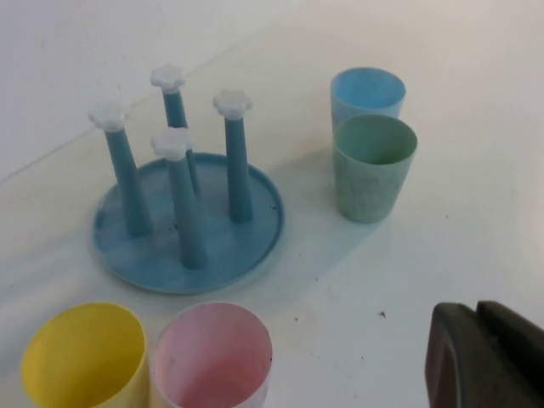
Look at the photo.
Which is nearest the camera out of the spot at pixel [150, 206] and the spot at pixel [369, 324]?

The spot at pixel [369, 324], by the look of it.

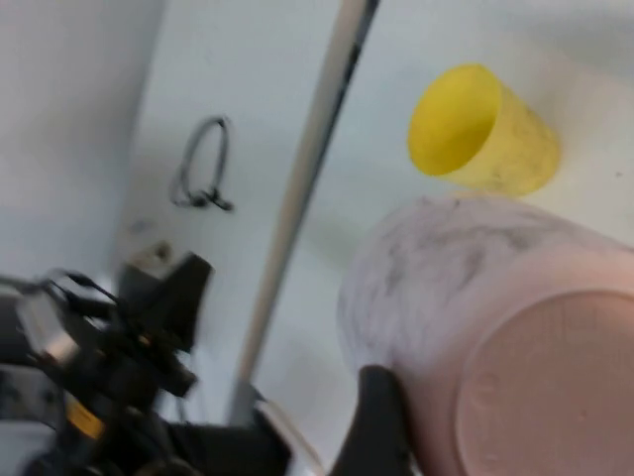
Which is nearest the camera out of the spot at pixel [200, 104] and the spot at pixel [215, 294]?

The spot at pixel [215, 294], by the look of it.

